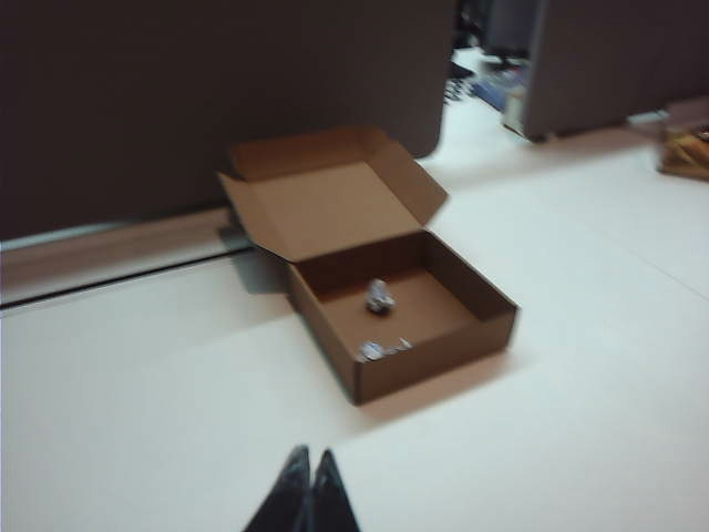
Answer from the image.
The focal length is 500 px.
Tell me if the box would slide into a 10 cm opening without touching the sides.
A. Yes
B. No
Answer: B
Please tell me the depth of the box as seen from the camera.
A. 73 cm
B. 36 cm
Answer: A
